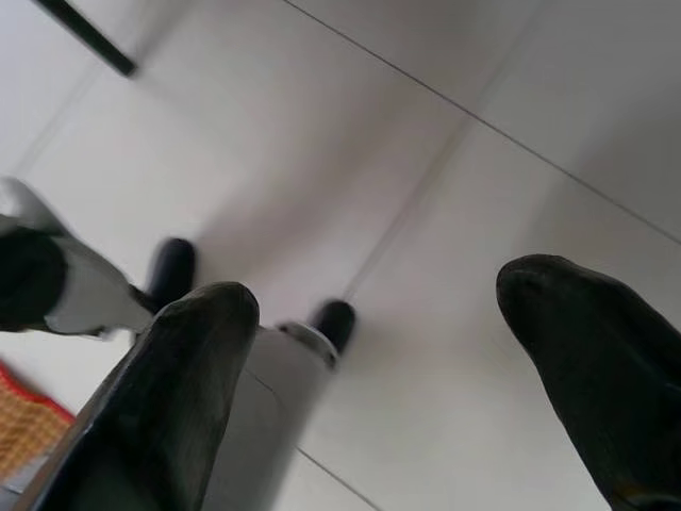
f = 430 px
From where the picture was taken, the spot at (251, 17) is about 80 centimeters away.
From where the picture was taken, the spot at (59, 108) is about 72 centimeters away.
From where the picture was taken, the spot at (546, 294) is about 8 centimeters away.
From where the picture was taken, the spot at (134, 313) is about 52 centimeters away.
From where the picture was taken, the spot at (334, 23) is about 75 centimeters away.
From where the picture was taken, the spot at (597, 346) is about 7 centimeters away.
